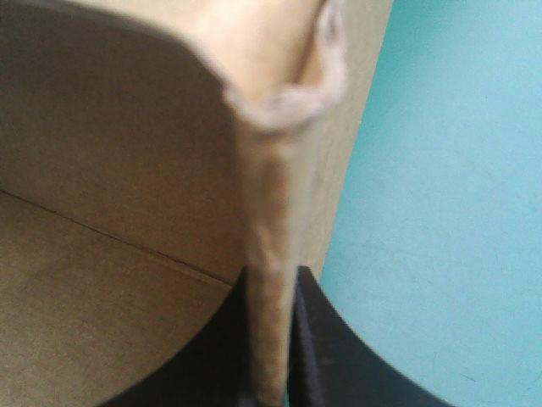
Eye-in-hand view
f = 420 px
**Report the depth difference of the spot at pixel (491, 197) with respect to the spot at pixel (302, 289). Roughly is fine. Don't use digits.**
Fifteen centimetres

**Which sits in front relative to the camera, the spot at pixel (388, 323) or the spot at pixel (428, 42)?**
The spot at pixel (388, 323)

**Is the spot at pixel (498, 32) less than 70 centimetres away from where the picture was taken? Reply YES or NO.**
YES

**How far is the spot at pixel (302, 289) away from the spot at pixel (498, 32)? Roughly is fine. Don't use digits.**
Twenty-nine centimetres

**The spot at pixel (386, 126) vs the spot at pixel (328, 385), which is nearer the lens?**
The spot at pixel (328, 385)

